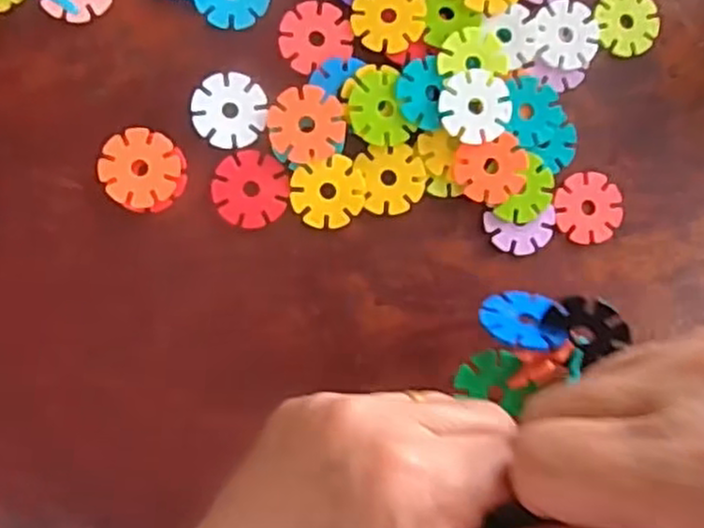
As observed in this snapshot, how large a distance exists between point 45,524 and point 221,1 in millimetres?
227

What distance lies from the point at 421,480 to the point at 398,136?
0.18m

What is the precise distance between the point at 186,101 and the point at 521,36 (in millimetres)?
149

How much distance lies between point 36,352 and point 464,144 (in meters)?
0.20

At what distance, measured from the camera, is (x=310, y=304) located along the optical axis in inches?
12.27

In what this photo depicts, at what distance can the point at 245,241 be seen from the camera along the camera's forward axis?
0.31m

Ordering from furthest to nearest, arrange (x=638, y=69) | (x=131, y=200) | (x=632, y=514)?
(x=638, y=69)
(x=131, y=200)
(x=632, y=514)

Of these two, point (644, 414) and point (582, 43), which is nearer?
point (644, 414)

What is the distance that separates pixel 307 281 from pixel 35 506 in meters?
0.14

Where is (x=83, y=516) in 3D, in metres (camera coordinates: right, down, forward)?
(-0.109, 0.102, 0.296)

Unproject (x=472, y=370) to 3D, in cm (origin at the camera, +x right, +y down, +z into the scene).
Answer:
(4.5, 4.0, 27.1)

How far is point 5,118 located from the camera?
29.7cm

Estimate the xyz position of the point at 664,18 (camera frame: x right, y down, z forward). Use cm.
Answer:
(14.4, -11.4, 33.7)

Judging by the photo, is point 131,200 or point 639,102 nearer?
point 131,200

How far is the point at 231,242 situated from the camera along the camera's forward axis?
1.014 ft

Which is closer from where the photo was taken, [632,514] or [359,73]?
[632,514]

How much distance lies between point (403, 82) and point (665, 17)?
0.427 feet

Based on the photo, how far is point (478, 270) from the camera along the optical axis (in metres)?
0.32

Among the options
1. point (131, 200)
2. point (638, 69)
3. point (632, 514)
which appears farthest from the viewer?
point (638, 69)

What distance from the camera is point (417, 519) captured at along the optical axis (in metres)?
0.17

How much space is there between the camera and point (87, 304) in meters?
0.30

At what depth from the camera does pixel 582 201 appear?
0.33 m

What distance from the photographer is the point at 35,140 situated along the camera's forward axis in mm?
299
